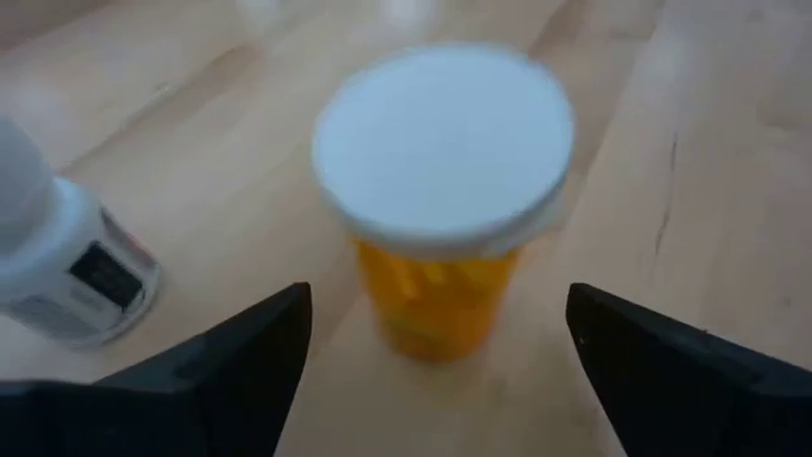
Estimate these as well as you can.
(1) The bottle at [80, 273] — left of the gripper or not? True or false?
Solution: True.
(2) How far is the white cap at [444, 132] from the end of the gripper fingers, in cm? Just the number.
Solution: 5.4
